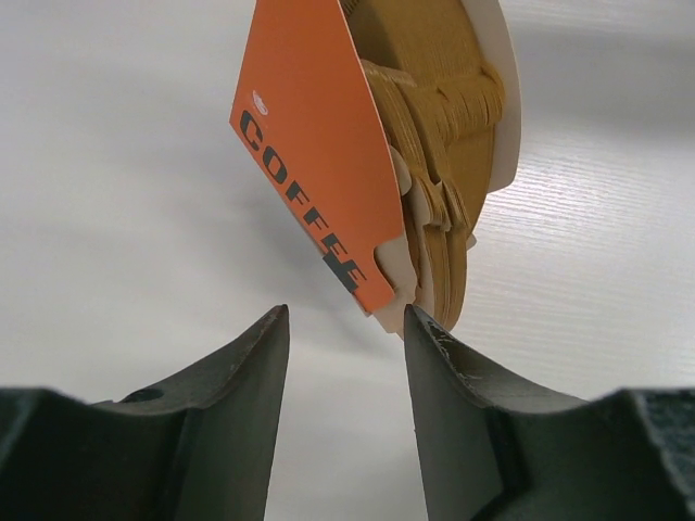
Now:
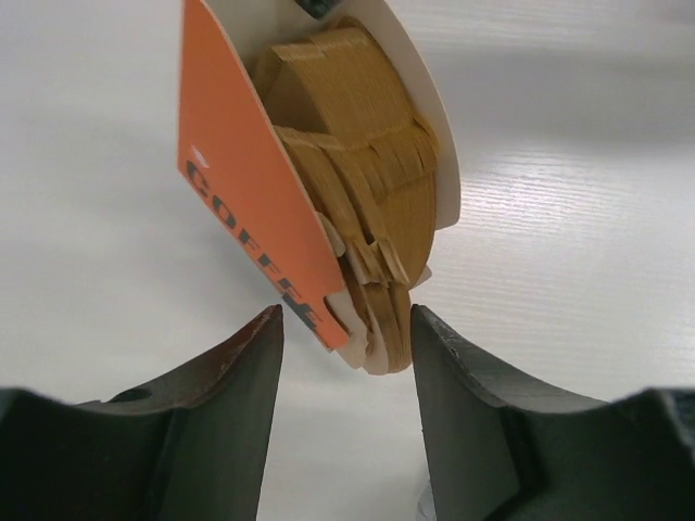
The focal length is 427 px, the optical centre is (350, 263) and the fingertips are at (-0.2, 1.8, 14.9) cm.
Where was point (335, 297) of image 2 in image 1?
[387, 247]
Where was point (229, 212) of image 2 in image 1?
[281, 163]
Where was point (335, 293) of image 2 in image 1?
[389, 241]
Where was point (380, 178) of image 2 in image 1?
[448, 121]
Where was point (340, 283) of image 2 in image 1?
[399, 227]
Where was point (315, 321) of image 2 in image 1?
[357, 281]
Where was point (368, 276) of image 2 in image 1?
[432, 215]
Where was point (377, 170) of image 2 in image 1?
[445, 113]
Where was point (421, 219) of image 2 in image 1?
[477, 176]
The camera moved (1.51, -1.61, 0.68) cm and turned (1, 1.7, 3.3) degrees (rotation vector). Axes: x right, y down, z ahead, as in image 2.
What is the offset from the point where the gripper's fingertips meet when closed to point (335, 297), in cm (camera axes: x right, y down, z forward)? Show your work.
Same point in image 1: (387, 247)
Lens distortion: small
Corrected for the turn = (387, 247) rotated by (-1, -1.7, -3.3) degrees = (373, 253)
Shift in y = 253 - 297 = -44 px
Pixels from centre = 253 - 263 = -10 px
Depth = (focal length · move down - pixels from centre · move ahead) / shift = (427 · (-1.61) - (-10) · 0.68) / (-44) = (-687.47 - (-6.8)) / (-44) = -680.67 / (-44) = 15.5 cm
Right of the camera = (x - centre x) · depth / focal length = (335 - 350) · 15.5 / 427 = -0.5 cm
Down from the camera = (y - centre y) · depth / focal length = (297 - 263) · 15.5 / 427 = 1.2 cm
From the fingertips = (right, down, depth) - fingertips = (-0.5, 1.2, 15.5) - (-0.2, 1.8, 14.9) = (-0.3, -0.6, 0.6) cm
Between the fingers? maybe
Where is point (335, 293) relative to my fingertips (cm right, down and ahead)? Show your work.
Same point in image 1: (389, 241)
Lens distortion: small
Corrected for the turn = (389, 241) rotated by (-1, -1.7, -3.3) degrees = (375, 247)
Shift in y = 247 - 293 = -46 px
Pixels from centre = 247 - 263 = -16 px
Depth = (focal length · move down - pixels from centre · move ahead) / shift = (427 · (-1.61) - (-16) · 0.68) / (-46) = (-687.47 - (-10.88)) / (-46) = -676.59 / (-46) = 14.7 cm
Right of the camera = (x - centre x) · depth / focal length = (335 - 350) · 14.7 / 427 = -0.5 cm
Down from the camera = (y - centre y) · depth / focal length = (293 - 263) · 14.7 / 427 = 1.0 cm
From the fingertips = (right, down, depth) - fingertips = (-0.5, 1.0, 14.7) - (-0.2, 1.8, 14.9) = (-0.3, -0.8, -0.2) cm
Between the fingers? yes
